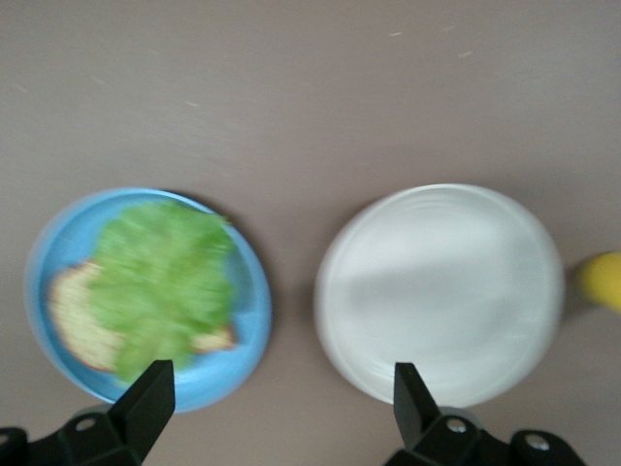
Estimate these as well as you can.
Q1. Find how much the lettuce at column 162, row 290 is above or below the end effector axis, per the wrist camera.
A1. 0.1 centimetres up

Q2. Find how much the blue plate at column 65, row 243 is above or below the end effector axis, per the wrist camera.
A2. 3.3 centimetres up

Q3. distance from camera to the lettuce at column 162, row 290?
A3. ~29.3 centimetres

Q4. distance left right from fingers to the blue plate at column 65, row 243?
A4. 20.6 centimetres left

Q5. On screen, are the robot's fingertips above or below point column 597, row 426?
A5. above

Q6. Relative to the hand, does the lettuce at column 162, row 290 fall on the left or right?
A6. left

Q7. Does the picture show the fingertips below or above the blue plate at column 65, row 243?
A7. below

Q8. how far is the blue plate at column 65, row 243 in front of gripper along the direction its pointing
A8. ~17.1 centimetres

